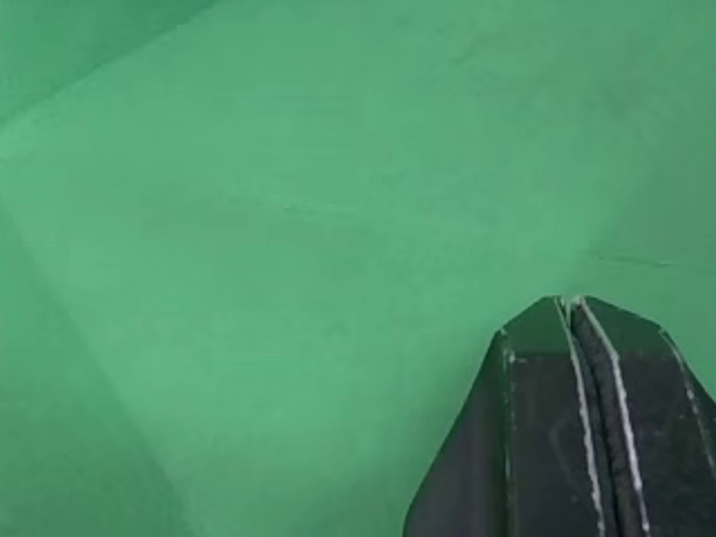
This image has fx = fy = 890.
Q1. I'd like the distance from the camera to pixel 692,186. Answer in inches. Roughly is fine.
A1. 4 inches.

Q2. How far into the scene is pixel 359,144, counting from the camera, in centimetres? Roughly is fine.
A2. 12 centimetres, roughly.

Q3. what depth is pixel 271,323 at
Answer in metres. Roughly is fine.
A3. The depth is 0.11 metres.

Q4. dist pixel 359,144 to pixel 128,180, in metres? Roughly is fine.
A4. I get 0.03 metres.

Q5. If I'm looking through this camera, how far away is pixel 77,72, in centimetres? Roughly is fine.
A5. Around 12 centimetres.

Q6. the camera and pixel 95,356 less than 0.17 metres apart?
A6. yes

